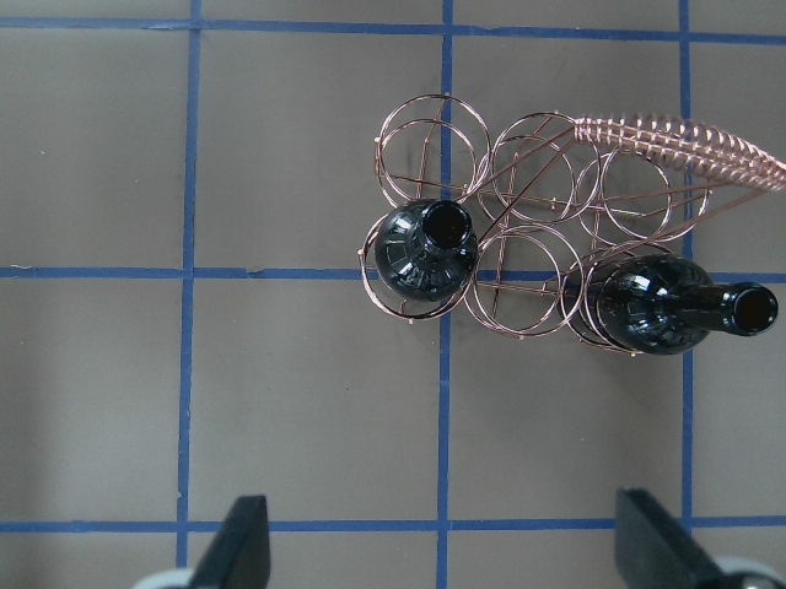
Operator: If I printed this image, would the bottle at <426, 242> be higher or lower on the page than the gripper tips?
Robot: Higher.
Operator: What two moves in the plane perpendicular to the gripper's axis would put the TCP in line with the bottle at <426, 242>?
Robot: Right: 0.1 in, then up: 2.9 in.
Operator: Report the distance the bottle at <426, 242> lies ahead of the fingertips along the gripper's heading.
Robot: 5.5 in.
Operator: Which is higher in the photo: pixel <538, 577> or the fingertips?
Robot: The fingertips.
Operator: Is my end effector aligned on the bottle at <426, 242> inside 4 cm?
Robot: No.
